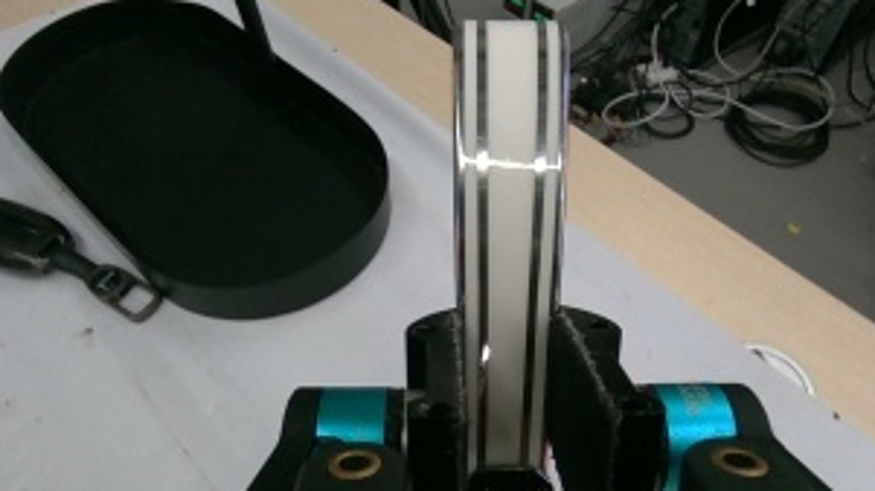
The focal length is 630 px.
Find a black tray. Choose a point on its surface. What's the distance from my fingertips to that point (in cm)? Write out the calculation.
Where the fingertips would meet: at (491, 376), depth ≈ 11.2 cm
Black tray: at (216, 158), depth ≈ 39.6 cm
Forward = object depth − fingertip depth = 39.6 − 11.2 = 28.4 cm
Right of the fingertips ≈ -15.0 cm
Down from the fingertips ≈ -12.0 cm
Distance = √(forward² + right² + down²) = √(28.4² + (-15.0)² + (-12.0)²) = 34.3 cm
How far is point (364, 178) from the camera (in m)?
0.38
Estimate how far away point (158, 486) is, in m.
0.29
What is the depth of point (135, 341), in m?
0.33
